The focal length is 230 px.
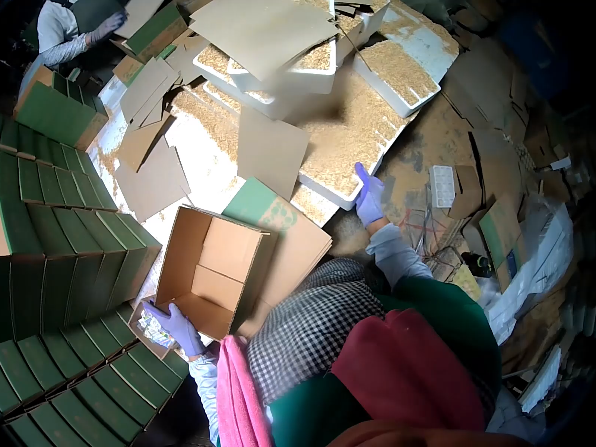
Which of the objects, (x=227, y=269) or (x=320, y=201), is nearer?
(x=227, y=269)

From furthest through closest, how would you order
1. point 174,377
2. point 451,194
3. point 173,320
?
point 451,194
point 174,377
point 173,320

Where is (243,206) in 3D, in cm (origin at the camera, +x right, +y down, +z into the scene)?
(-14.9, -4.7, 61.2)

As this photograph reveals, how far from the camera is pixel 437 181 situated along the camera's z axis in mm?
1406

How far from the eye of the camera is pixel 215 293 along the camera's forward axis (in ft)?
1.941

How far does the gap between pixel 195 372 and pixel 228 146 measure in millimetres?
623

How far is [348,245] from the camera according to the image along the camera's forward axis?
1.417 m

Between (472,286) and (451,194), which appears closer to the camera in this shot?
(472,286)

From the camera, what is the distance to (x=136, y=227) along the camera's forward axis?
62.3 centimetres

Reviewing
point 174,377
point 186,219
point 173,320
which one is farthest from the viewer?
point 174,377

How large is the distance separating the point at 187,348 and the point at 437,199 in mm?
1648

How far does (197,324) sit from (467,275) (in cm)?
135.9

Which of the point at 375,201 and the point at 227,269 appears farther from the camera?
the point at 227,269

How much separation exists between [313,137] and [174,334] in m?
0.574

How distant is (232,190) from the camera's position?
0.665 m

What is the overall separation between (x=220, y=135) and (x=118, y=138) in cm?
49.2

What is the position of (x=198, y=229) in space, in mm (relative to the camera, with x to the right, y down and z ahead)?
(-254, 17, 548)

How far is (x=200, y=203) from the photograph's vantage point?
26.07 inches

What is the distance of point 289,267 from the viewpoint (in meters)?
0.597

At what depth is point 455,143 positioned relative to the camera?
4.858ft

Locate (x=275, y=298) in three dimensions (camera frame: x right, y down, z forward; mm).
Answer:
(-60, 202, 594)

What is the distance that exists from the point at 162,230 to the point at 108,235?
0.211 m

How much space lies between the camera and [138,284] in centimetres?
61.4
